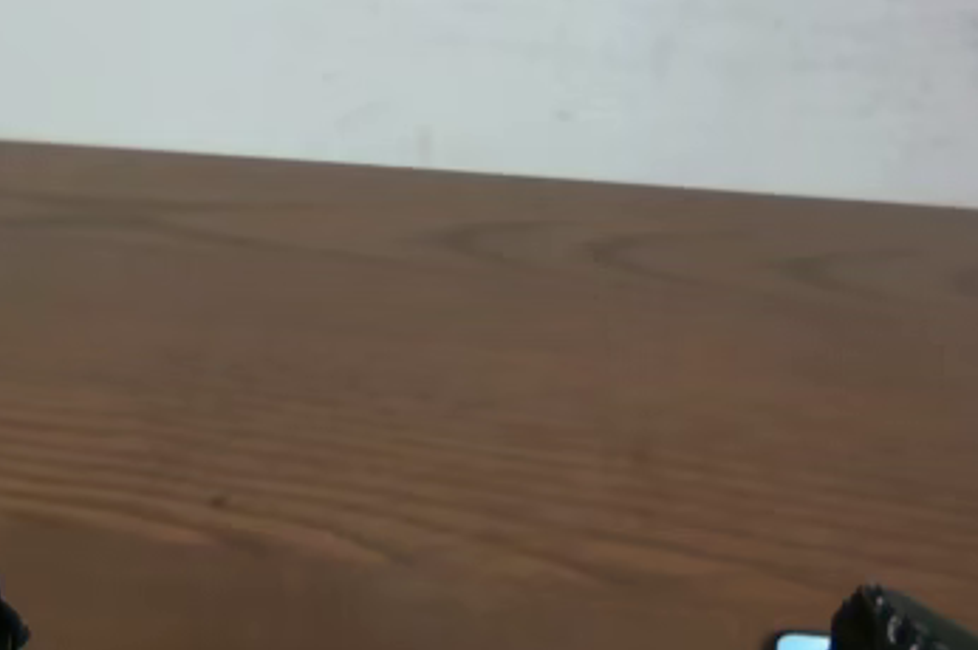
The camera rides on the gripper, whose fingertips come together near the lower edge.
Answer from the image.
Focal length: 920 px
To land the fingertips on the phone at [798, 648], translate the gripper 5 in right, 6 in down and 6 in forward.
